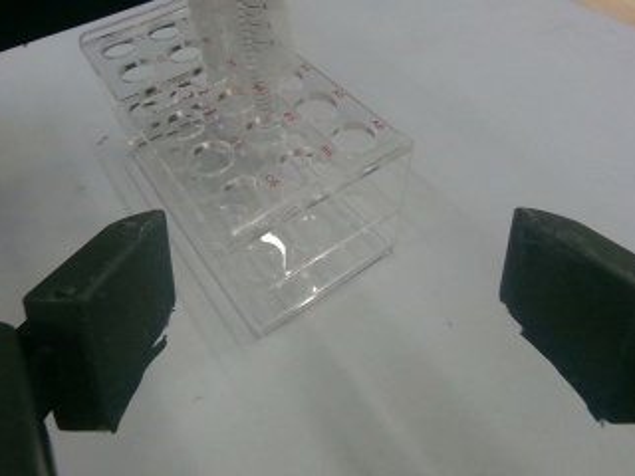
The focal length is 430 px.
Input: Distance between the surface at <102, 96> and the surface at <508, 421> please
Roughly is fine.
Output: Roughly 0.31 m in a straight line.
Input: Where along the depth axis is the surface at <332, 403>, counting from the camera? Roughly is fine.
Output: 0.17 m.
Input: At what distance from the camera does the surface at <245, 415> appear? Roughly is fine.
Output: Looks like 0.17 m.
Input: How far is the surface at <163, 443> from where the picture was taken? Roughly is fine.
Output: Somewhere near 0.17 m.
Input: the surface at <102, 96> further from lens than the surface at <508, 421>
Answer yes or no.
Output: yes
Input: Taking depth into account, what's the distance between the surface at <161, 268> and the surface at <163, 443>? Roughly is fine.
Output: Around 0.11 m, point to point.
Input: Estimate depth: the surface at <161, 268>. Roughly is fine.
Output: 0.09 m, roughly.
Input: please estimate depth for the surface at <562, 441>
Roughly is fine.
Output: Approximately 0.16 m.
